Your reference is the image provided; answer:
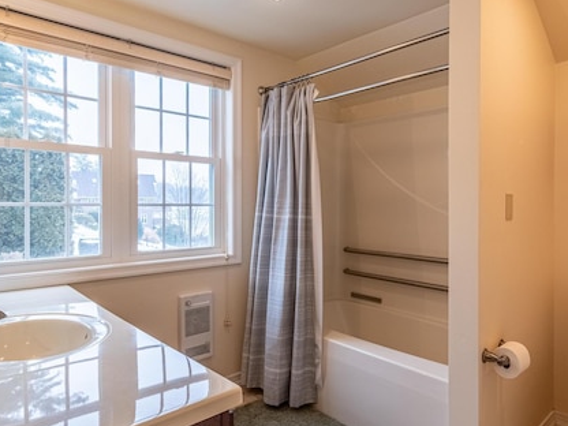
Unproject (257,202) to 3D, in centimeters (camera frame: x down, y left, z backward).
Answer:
(-7, 16, -260)

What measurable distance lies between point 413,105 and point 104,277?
7.28 feet

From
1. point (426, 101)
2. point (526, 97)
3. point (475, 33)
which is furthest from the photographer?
point (426, 101)

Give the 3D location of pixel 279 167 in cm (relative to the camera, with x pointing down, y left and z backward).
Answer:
(-28, 2, -245)

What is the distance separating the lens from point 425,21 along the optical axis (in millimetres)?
2122

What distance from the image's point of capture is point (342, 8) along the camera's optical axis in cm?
211

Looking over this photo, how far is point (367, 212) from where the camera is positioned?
3.07 metres

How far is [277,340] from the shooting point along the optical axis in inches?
91.8

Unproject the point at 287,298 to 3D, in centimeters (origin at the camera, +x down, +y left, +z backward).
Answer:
(51, -3, -234)

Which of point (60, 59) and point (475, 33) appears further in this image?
point (60, 59)

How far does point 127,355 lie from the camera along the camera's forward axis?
3.66ft

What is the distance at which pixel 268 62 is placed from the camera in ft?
9.10

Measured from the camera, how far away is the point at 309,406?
2.33m

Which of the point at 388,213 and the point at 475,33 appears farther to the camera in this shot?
the point at 388,213

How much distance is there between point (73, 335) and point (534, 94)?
221 centimetres

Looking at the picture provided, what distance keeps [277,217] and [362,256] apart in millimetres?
1006

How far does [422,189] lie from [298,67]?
127 cm

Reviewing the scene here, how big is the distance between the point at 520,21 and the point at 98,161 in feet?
7.27

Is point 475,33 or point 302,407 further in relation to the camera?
point 302,407

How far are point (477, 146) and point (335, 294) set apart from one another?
1.99 m

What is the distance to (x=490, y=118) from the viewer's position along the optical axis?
58.3 inches

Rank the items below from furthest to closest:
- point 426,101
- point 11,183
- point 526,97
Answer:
1. point 426,101
2. point 11,183
3. point 526,97

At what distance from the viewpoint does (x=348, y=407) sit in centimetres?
210
